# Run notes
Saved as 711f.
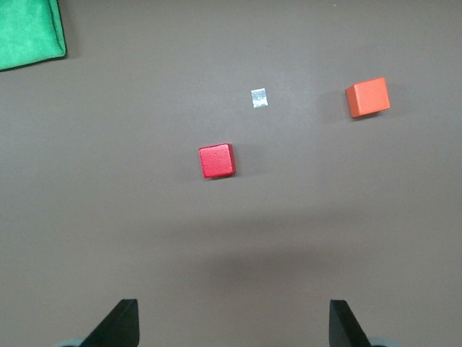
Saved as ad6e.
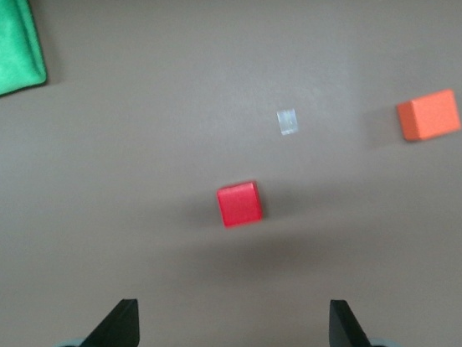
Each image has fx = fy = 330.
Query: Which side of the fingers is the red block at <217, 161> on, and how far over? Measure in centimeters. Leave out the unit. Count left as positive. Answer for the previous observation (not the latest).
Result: 5.0
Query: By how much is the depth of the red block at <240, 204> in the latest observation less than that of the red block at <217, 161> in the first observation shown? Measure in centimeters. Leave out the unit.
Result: 11.1
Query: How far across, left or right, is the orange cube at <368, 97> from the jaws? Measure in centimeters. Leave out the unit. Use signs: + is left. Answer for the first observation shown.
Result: -18.5
